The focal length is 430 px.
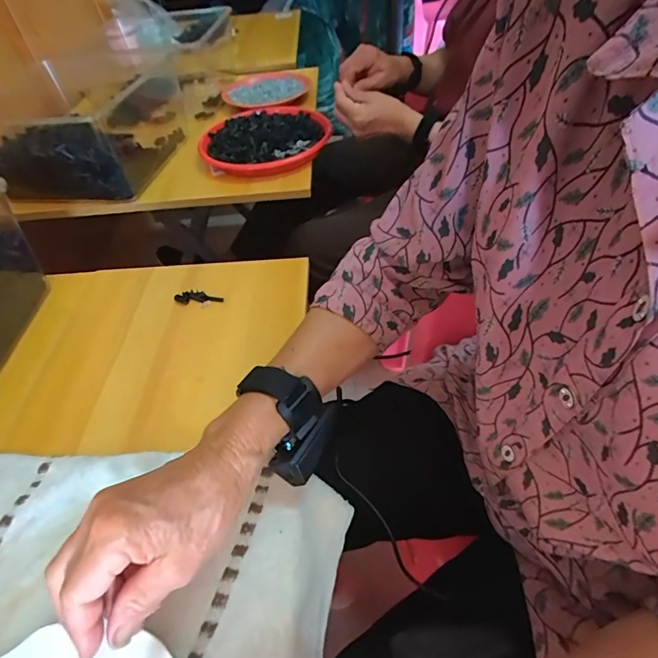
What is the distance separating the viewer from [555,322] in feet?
0.882

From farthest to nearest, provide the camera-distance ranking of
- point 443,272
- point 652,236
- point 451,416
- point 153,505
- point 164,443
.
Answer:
1. point 451,416
2. point 164,443
3. point 443,272
4. point 153,505
5. point 652,236

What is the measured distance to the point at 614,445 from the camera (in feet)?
0.759

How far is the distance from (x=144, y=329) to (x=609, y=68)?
19.50 inches

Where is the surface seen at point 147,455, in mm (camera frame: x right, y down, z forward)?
(-165, 115, 388)

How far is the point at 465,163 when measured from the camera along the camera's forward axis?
283 mm

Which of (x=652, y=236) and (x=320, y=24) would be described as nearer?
(x=652, y=236)

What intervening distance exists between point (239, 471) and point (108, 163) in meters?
0.594

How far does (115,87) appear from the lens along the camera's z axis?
109.0 cm

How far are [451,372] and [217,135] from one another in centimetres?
60.7

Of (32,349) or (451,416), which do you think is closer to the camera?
(451,416)

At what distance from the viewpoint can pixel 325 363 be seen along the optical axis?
0.330 metres

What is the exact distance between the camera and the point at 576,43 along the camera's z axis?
19.7 cm

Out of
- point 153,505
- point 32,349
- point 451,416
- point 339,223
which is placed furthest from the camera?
point 339,223

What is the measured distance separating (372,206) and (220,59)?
837mm

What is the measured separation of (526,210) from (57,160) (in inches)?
27.31

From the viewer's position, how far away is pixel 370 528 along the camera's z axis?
0.448 meters

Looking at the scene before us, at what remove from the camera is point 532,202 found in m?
0.235

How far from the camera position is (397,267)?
355 millimetres

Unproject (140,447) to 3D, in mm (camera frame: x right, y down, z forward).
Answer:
(-175, 111, 398)

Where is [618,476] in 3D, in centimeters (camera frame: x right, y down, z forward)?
(16.0, 8.2, 23.6)

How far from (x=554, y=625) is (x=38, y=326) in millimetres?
615

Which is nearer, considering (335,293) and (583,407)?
(583,407)
